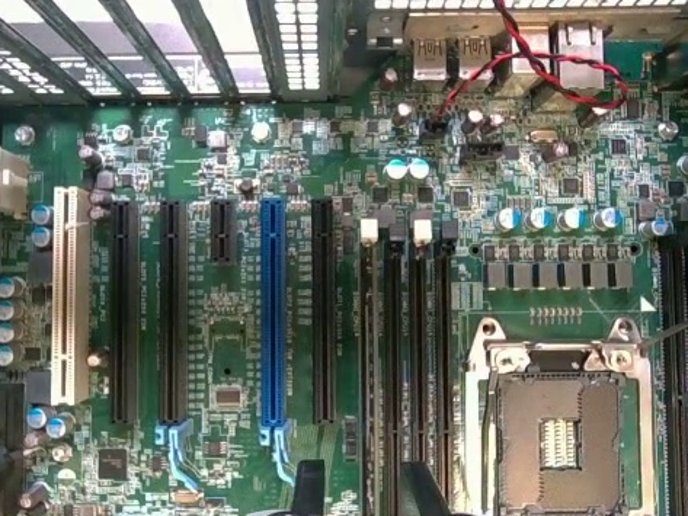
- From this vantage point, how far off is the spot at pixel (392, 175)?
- 23.2 cm
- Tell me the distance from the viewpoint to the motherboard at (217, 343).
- 23.5 cm
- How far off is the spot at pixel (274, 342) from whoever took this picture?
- 22.8 cm
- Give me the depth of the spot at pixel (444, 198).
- 24.1 cm
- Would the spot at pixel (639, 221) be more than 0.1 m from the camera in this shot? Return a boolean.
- True
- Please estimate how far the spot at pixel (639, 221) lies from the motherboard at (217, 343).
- 18.3 cm
